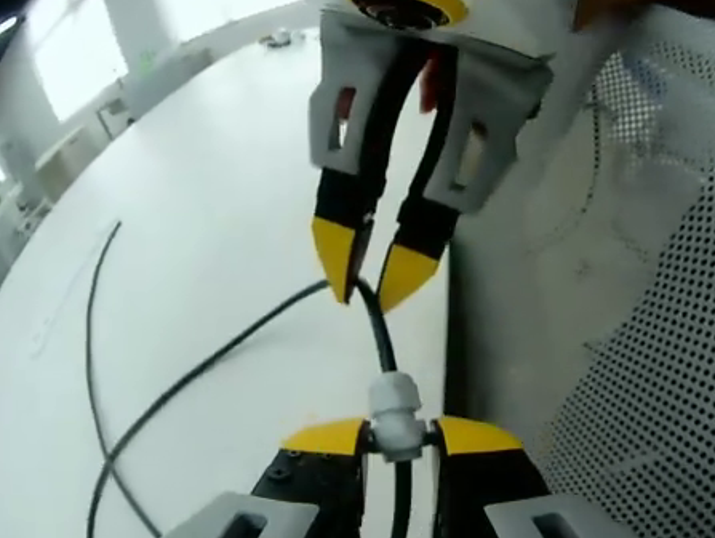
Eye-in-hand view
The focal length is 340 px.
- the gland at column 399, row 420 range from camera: 11.1 centimetres
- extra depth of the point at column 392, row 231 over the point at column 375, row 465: 12.9 centimetres
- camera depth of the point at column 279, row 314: 27.9 centimetres
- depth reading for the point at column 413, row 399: 11.6 centimetres
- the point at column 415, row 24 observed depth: 6.4 centimetres
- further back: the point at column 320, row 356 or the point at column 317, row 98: the point at column 320, row 356
